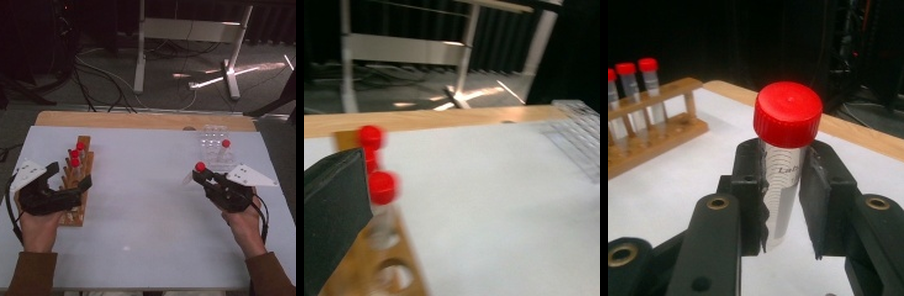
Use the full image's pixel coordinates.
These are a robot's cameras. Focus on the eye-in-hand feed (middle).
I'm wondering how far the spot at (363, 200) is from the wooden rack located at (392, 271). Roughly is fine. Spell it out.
eleven centimetres

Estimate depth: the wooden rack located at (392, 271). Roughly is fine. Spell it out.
eighteen centimetres

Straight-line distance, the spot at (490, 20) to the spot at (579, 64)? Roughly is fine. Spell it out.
one hundred ten centimetres

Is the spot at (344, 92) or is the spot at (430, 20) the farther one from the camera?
the spot at (430, 20)

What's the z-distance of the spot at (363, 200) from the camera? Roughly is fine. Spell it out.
nine centimetres

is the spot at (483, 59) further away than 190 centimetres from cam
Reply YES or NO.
YES

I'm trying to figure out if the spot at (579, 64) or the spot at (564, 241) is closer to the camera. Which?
the spot at (564, 241)

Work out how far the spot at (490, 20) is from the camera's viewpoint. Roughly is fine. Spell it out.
two hundred twenty-five centimetres

